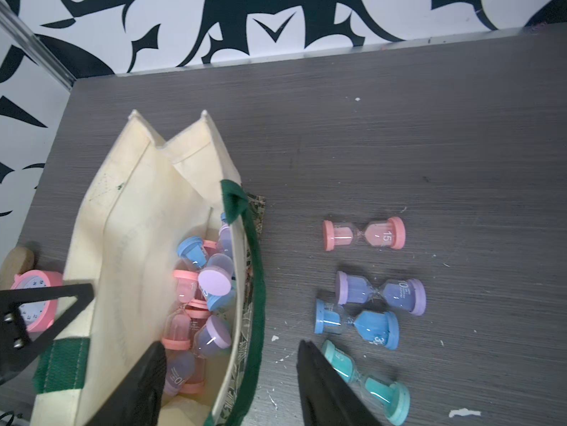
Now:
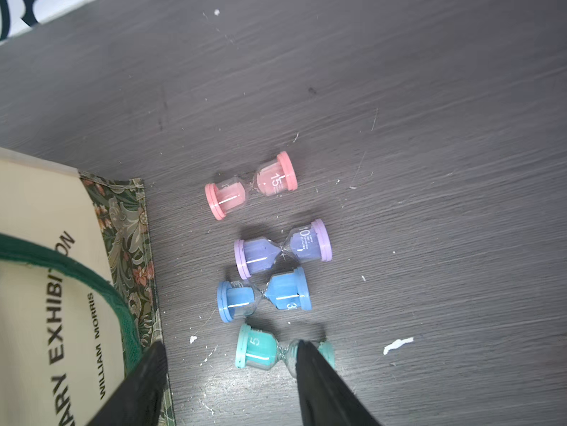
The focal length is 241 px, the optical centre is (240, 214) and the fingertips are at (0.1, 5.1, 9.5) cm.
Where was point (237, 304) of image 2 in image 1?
[331, 322]
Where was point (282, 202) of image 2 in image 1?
[380, 255]
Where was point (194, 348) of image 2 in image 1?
[273, 346]
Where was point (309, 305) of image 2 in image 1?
[395, 345]
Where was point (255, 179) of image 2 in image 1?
[365, 230]
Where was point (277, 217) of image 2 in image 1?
[373, 266]
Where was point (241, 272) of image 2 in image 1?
[340, 298]
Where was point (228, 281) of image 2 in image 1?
[323, 302]
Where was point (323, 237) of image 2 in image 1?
[421, 294]
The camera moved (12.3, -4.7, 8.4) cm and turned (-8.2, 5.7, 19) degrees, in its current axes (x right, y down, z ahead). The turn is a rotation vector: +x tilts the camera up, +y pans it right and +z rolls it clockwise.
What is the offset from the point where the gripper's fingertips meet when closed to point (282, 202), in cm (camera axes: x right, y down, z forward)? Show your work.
In image 1: (380, 255)
Lens distortion: small
Without the rotation = (380, 255) rotated by (8.2, -5.7, -19) degrees = (350, 178)
Parallax in x = 350 - 282 = 68 px
Pixels from centre = 350 - 240 = 110 px
Depth = (focal length * move right - pixels from centre * move ahead) / parallax = (241 * 12.3 - 110 * 8.4) / 68 = (2964.3 - 924) / 68 = 2040.3 / 68 = 30.0 cm
Right of the camera = (x - centre x) * depth / focal length = (282 - 240) * 30.0 / 241 = 5.2 cm
Down from the camera = (y - centre y) * depth / focal length = (202 - 214) * 30.0 / 241 = -1.5 cm
From the fingertips = (right, down, depth) - fingertips = (5.2, -1.5, 30.0) - (0.1, 5.1, 9.5) = (5.1, -6.6, 20.5) cm
Is that point where the fingertips would close? no
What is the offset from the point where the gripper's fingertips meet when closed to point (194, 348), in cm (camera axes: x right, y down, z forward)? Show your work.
In image 1: (273, 346)
Lens distortion: small
Without the rotation = (273, 346) rotated by (8.2, -5.7, -19) degrees = (281, 291)
Parallax in x = 281 - 194 = 87 px
Pixels from centre = 281 - 240 = 41 px
Depth = (focal length * move right - pixels from centre * move ahead) / parallax = (241 * 12.3 - 41 * 8.4) / 87 = (2964.3 - 344.4) / 87 = 2619.9 / 87 = 30.1 cm
Right of the camera ≈ -5.8 cm
Down from the camera ≈ 15.6 cm
From the fingertips = (right, down, depth) - fingertips = (-5.8, 15.6, 30.1) - (0.1, 5.1, 9.5) = (-5.9, 10.5, 20.6) cm
Is that point where the fingertips would close? no
